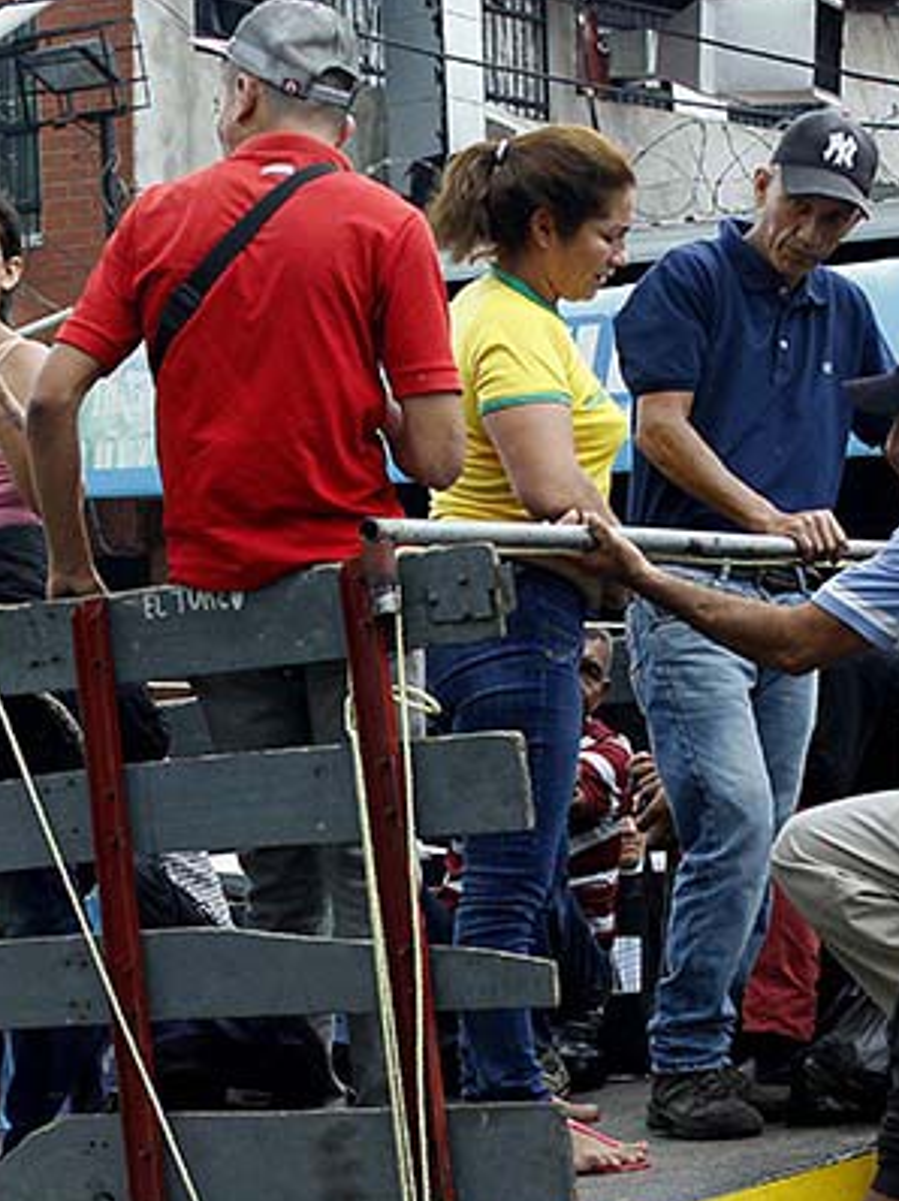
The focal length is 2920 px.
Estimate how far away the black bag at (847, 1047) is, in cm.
508.6
